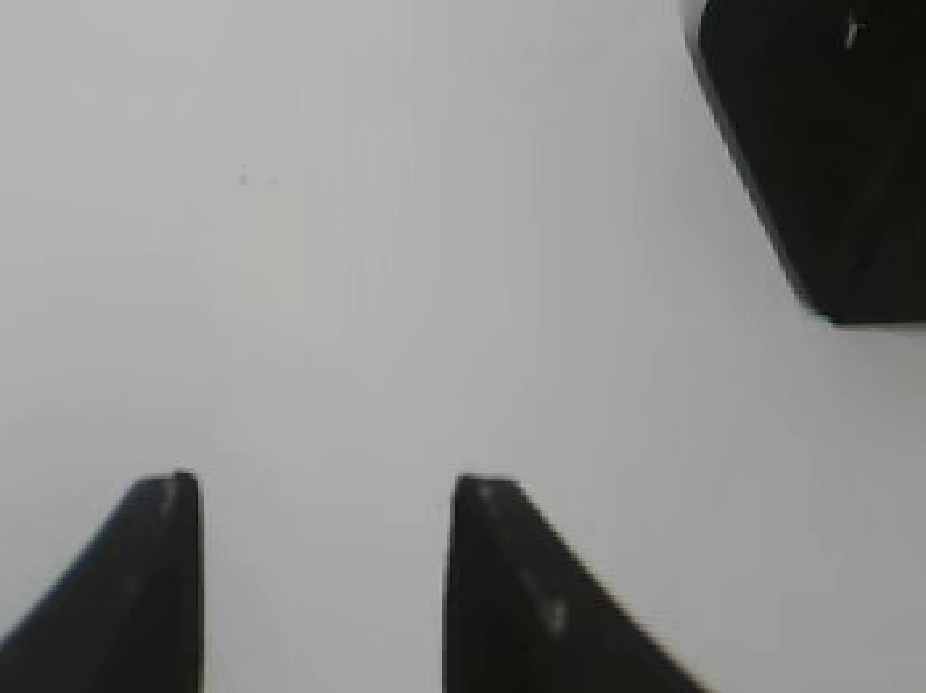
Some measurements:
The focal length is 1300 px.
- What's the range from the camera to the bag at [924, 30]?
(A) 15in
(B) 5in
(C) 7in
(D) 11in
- A
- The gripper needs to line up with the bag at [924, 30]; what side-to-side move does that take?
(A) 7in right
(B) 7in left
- A
